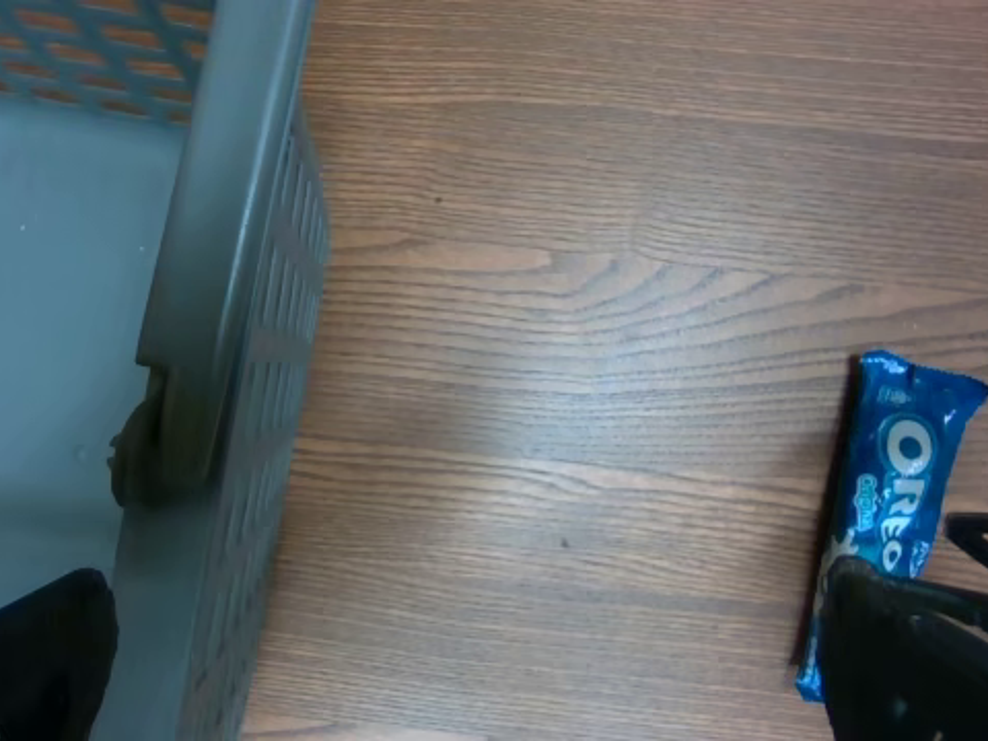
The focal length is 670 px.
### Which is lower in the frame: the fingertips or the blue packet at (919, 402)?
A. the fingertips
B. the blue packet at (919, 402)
A. the fingertips

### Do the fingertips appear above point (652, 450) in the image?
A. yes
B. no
B. no

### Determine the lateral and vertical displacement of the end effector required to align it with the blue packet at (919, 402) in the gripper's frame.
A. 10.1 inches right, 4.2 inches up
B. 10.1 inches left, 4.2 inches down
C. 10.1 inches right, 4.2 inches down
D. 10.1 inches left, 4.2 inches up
C. 10.1 inches right, 4.2 inches down

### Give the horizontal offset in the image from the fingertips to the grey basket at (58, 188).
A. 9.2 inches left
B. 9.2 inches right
A. 9.2 inches left

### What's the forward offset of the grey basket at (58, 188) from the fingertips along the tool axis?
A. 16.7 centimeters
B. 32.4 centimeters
B. 32.4 centimeters

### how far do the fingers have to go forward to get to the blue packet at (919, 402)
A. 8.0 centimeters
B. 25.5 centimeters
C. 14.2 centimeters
B. 25.5 centimeters

